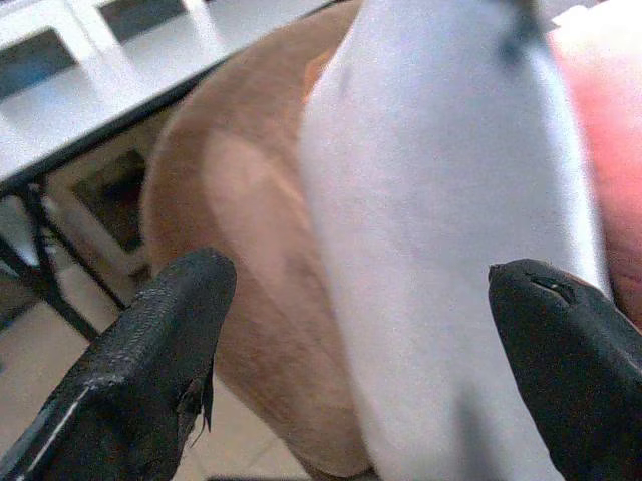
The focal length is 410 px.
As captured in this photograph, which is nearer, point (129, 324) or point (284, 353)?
point (129, 324)

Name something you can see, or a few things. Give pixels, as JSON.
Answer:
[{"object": "pillow", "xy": [442, 252]}]

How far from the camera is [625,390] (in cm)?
6.1

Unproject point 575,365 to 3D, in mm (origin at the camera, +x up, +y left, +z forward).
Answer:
(-22, -43, 71)

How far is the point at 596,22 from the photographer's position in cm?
42.2

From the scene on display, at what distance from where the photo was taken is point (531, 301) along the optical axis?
3.26 inches

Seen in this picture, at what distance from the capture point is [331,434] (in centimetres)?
40.3

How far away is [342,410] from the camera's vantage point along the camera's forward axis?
1.328 ft

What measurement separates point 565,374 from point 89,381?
0.256ft

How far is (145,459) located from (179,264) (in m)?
0.036

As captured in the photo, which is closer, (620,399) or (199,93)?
(620,399)

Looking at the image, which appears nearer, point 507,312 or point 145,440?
point 145,440

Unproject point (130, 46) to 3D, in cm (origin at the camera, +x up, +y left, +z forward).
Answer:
(48.4, 48.5, 101.0)

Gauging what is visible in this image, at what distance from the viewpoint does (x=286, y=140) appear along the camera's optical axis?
1.896ft

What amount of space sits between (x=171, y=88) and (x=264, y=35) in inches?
6.86

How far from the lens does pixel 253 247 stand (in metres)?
0.436

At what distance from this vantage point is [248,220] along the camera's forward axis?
0.459m
